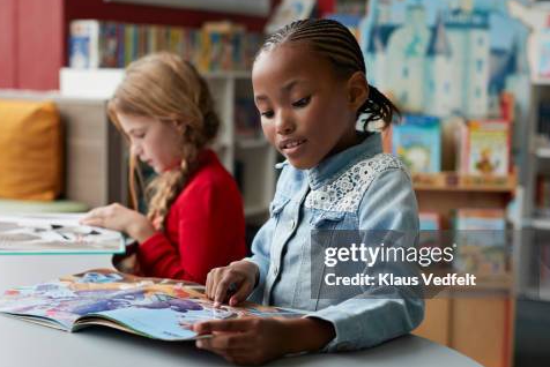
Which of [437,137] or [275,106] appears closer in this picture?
[275,106]

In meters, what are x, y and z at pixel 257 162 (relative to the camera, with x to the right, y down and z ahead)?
(-0.10, -0.11, 4.40)

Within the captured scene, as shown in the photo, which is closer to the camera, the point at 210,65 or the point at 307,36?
the point at 307,36

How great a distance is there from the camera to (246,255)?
1.75m

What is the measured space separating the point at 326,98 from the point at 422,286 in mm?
273

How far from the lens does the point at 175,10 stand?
420 centimetres

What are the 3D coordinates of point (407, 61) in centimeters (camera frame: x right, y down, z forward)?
(48, -44, 297)

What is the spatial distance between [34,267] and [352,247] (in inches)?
22.6

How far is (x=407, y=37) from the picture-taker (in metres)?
2.98

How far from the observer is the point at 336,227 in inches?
43.6

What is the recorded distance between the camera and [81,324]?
948 millimetres

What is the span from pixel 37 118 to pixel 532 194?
8.32 ft

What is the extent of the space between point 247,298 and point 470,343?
77.8 inches

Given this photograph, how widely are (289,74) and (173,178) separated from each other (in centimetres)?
77

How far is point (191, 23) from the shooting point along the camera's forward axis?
4326 mm

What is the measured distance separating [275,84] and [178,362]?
1.27 ft

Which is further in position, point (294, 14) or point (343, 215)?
point (294, 14)

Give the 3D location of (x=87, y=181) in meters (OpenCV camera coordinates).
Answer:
(-0.73, -0.01, 3.16)

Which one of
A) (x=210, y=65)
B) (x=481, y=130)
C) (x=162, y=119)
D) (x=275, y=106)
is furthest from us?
(x=210, y=65)

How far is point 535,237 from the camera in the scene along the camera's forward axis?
4171 mm

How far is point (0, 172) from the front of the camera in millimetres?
3268

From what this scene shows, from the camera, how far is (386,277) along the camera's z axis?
0.97 metres

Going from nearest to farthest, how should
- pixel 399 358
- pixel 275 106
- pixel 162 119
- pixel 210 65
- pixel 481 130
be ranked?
pixel 399 358 → pixel 275 106 → pixel 162 119 → pixel 481 130 → pixel 210 65
